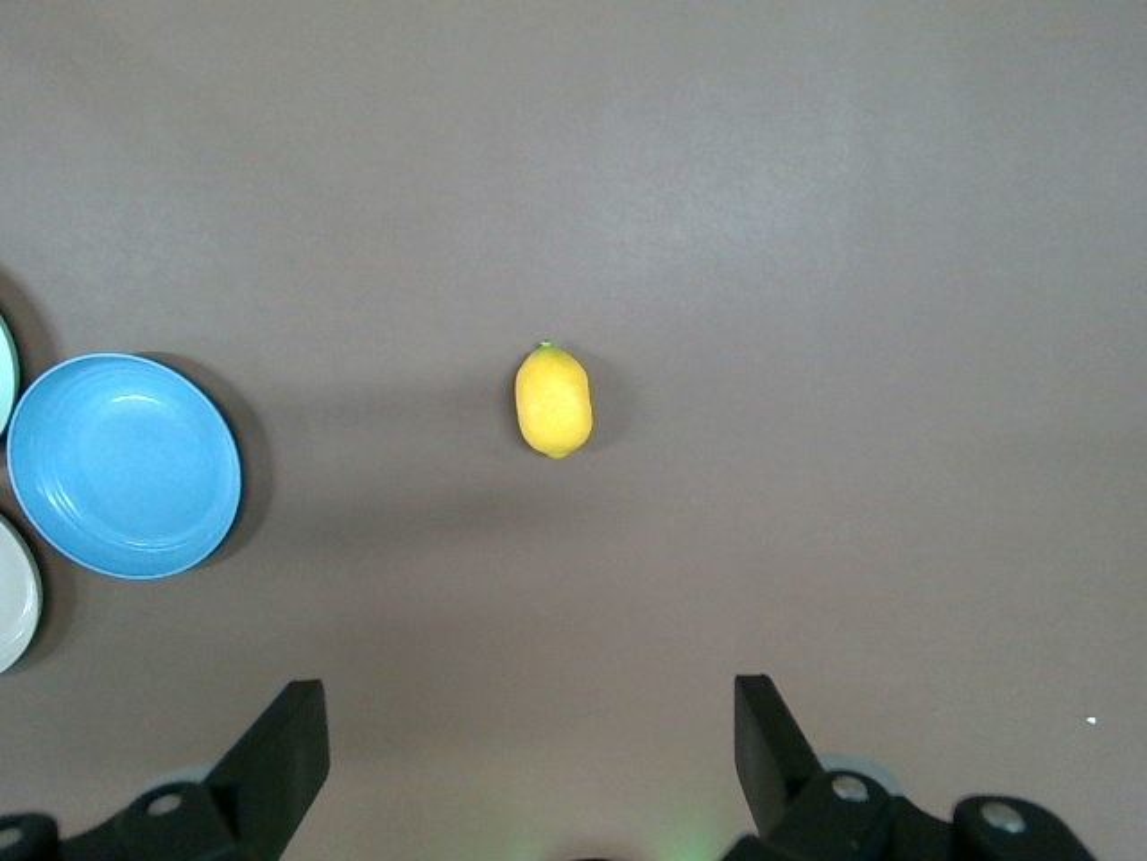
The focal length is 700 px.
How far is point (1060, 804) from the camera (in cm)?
66.4
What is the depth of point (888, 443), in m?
0.591
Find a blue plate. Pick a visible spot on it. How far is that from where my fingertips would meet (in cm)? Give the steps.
Where the fingertips would meet: pixel (531, 686), depth ≈ 16.4 cm
Blue plate: pixel (120, 452), depth ≈ 59.5 cm
Forward = object depth - fingertip depth = 59.5 - 16.4 = 43.1 cm
Right of the fingertips ≈ -38.4 cm
Down from the fingertips ≈ -4.3 cm
Distance = √(forward² + right² + down²) = √(43.1² + (-38.4)² + (-4.3)²) = 57.9 cm
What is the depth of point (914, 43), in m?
0.525
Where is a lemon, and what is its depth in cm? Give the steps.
Position in the image: (551, 386)
Opposite edges: (546, 341), (559, 457)
Size in the image = √((559 - 546)² + (457 - 341)²) = 117 px
Real size ≈ 9.3 cm
Distance = focal length · real size / size in the image = 700 · 9.3 / 117 = 55.6 cm
